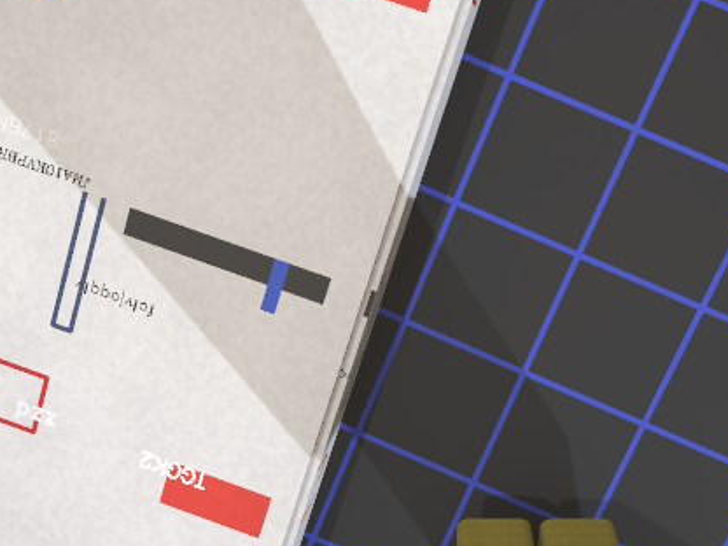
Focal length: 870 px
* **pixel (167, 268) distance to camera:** 8.9 cm
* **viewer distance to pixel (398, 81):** 8.1 cm
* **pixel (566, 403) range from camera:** 9.3 cm
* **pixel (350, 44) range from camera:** 8.1 cm
